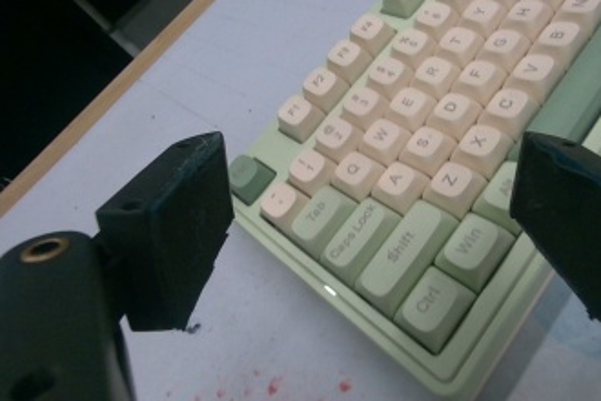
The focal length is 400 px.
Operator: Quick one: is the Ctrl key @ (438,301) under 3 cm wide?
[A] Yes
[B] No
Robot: A
